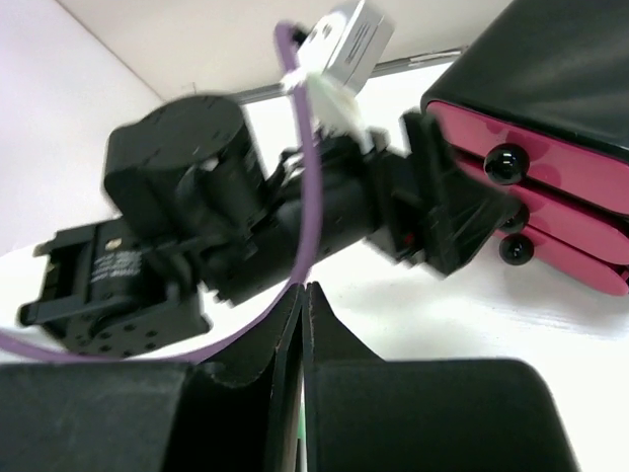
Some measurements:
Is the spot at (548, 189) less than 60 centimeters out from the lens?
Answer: yes
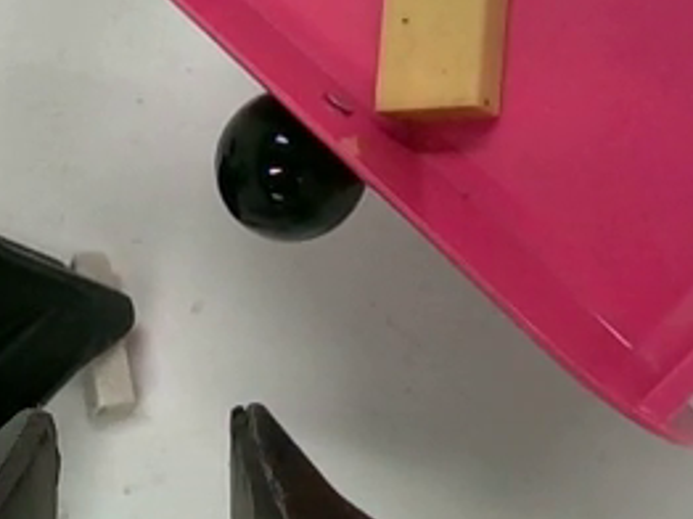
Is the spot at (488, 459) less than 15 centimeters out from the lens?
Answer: no
